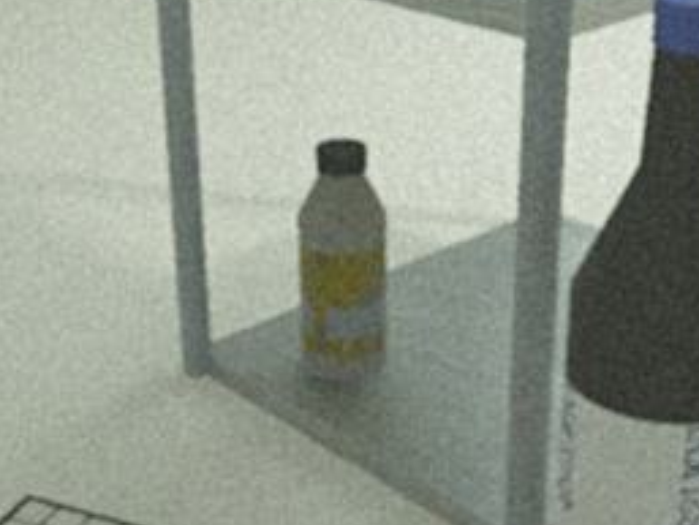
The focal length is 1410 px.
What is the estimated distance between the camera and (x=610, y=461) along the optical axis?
54.4 cm

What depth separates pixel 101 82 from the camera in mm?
1404

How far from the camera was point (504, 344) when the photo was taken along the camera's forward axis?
866 millimetres

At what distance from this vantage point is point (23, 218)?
109.2cm

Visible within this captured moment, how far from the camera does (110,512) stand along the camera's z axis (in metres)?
0.735

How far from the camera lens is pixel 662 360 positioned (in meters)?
0.517

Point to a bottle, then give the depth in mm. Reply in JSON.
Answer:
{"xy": [344, 265], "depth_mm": 796}

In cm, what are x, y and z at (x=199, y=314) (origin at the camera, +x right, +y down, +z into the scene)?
(-9.0, 3.1, 84.6)

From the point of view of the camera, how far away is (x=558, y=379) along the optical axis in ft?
2.711

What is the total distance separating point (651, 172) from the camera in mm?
516
